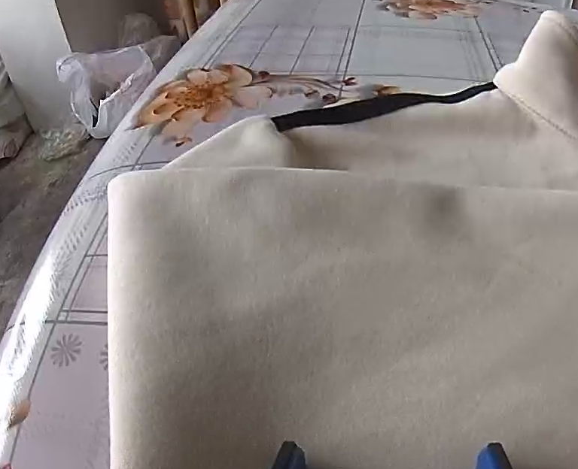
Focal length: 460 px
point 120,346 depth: 0.13 meters
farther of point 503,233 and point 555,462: point 503,233
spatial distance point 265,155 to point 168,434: 0.12 meters
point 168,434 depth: 0.11 meters
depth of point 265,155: 0.19 meters
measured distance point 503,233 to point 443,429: 0.08 meters
